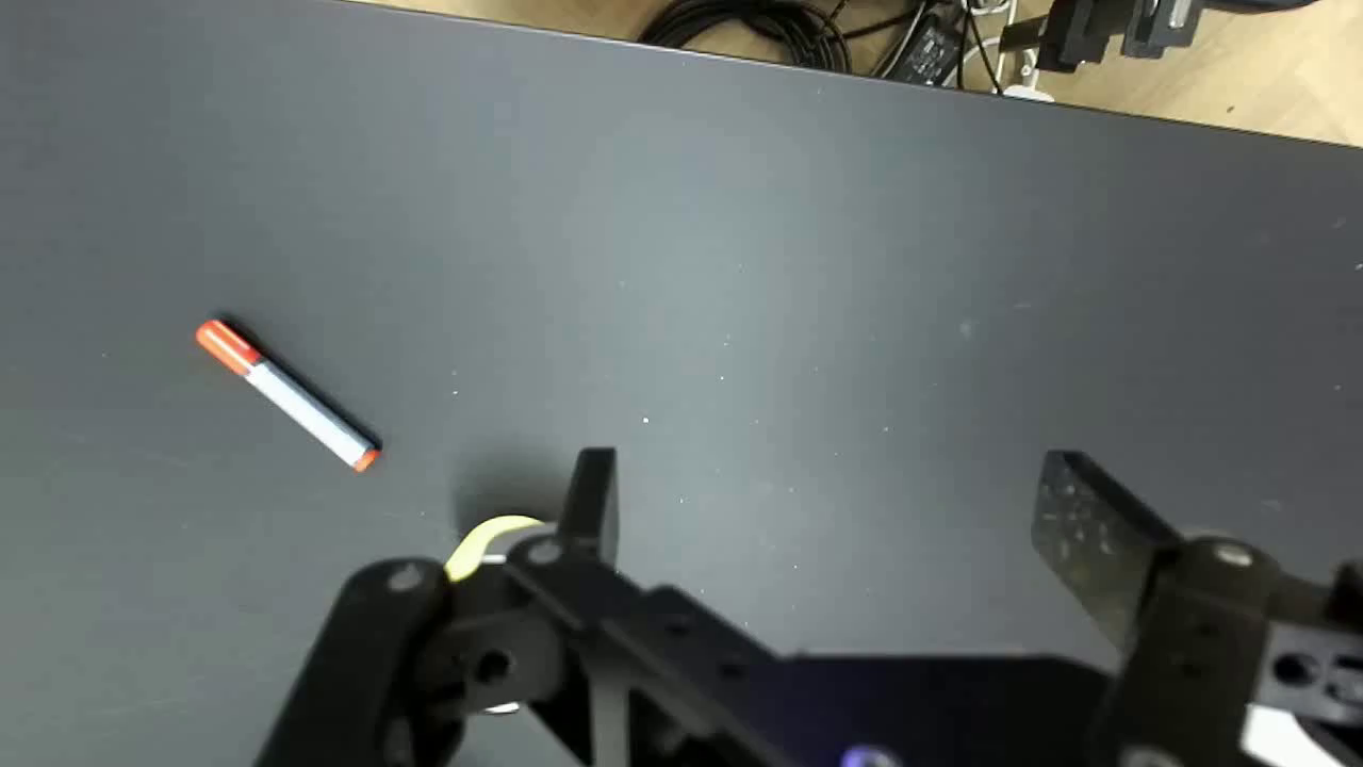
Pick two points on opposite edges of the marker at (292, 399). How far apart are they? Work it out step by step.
Physical span ≈ 13.0 cm
Opposite edges: (201, 325), (370, 462)
Span in pixels = √((370 - 201)² + (462 - 325)²) = 218 px
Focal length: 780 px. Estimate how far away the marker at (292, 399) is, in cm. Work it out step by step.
Depth = focal length × physical span / span in pixels = 780 × 13.0 / 218 = 46.5 cm
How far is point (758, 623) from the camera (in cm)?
53.9
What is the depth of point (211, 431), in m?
0.52
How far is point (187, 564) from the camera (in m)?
0.57
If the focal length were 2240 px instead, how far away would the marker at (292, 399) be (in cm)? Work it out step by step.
Depth = focal length × physical span / span in pixels = 2240 × 13.0 / 218 = 133.6 cm
